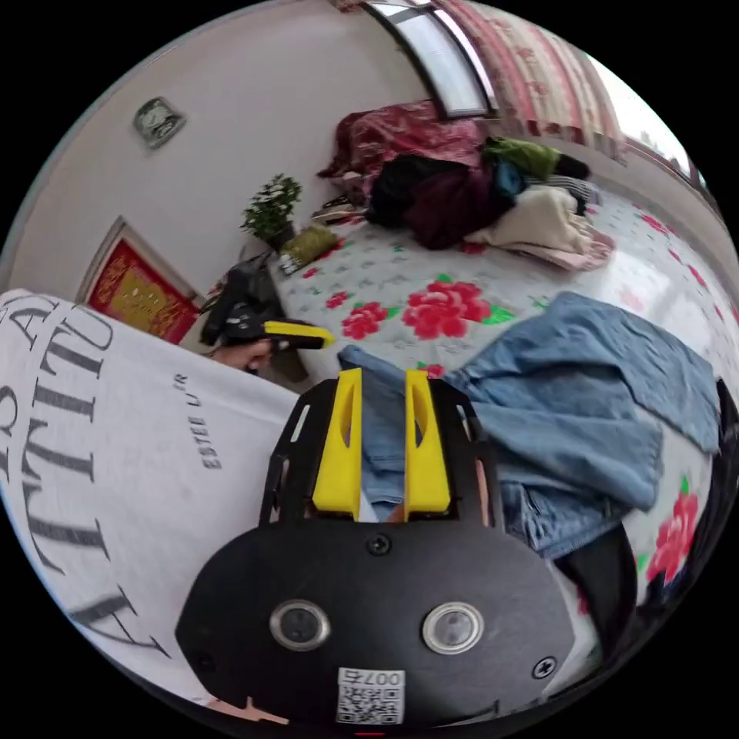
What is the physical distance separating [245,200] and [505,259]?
192.0 centimetres

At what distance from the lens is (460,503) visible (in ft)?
0.186

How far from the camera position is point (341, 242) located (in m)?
1.047

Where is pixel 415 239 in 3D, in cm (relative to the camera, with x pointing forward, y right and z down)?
(77.8, 18.4, -57.3)

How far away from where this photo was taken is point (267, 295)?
5.794 feet

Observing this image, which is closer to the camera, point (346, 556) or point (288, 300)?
point (346, 556)

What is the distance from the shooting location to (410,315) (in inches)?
21.93

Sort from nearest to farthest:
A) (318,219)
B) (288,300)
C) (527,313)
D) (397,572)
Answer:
(397,572) < (527,313) < (288,300) < (318,219)

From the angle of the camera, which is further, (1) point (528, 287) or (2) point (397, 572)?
(1) point (528, 287)

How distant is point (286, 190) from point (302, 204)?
0.576 meters

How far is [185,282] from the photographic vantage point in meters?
1.520

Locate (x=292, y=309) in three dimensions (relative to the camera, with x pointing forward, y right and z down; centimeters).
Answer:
(83.7, -32.5, -28.2)

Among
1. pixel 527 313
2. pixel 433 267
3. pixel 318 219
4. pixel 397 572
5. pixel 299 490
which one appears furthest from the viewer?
pixel 318 219

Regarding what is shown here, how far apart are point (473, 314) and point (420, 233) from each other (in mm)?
441

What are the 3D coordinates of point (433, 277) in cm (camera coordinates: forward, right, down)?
(60.5, 19.3, -30.7)

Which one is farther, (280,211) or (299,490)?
(280,211)

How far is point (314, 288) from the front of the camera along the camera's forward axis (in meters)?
0.860

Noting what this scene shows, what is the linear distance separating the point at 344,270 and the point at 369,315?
0.363 metres

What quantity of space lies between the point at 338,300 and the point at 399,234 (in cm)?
46.5

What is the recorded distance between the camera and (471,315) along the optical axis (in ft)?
1.571

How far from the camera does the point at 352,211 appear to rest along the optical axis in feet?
4.135

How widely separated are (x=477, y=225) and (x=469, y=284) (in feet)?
0.810

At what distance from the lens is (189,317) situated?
5.707 feet
